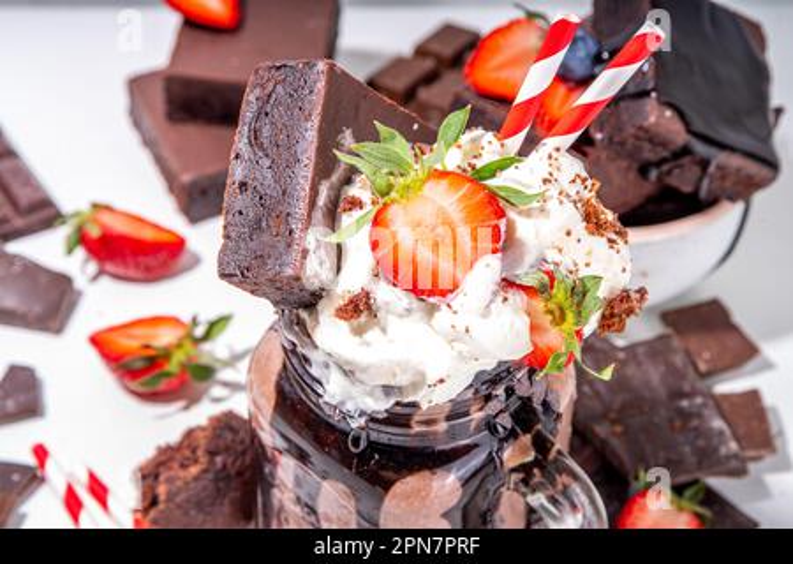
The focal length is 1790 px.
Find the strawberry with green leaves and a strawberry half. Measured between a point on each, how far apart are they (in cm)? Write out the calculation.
Strawberry with green leaves: pixel (429, 210), depth ~ 42.9 cm
Strawberry half: pixel (159, 353), depth ~ 60.8 cm
Offset in the image plane ~ 9.7 cm
Depth offset = 60.8 - 42.9 = 17.9 cm
Total distance = sqrt(offset in the image plane**2 + depth offset**2) = sqrt(9.7**2 + 17.9**2) = 20.4 cm
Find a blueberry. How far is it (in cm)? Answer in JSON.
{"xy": [580, 59], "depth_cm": 56.8}
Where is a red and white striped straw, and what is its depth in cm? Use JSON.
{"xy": [538, 81], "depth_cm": 44.7}
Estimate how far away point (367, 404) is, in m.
0.457
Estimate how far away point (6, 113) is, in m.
0.712
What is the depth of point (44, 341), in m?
0.637
